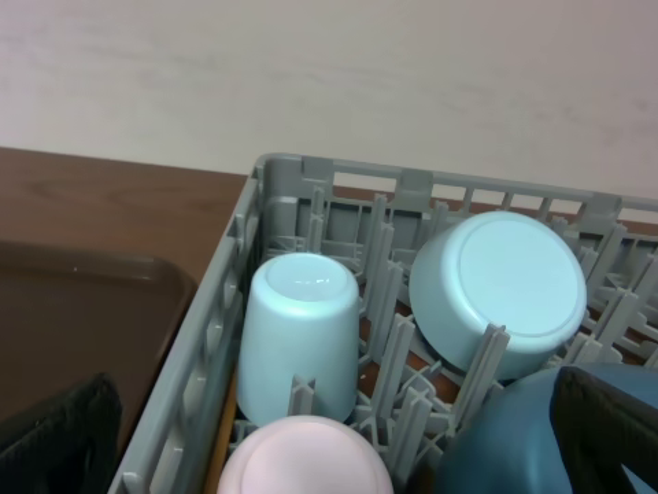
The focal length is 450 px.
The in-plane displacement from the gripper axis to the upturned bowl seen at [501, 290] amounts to 4.3 in right and 2.8 in down.
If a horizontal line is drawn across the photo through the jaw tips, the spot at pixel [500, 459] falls below it.
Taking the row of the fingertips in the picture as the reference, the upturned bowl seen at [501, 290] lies above it.
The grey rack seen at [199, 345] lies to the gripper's left.
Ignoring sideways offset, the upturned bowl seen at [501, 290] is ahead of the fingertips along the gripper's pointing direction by 6.7 in.
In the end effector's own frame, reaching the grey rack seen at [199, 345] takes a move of 2.4 in left, 2.3 in down and 3.9 in forward.
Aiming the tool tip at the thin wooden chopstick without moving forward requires 2.2 in left and 5.0 in down.
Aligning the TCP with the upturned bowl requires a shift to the right.
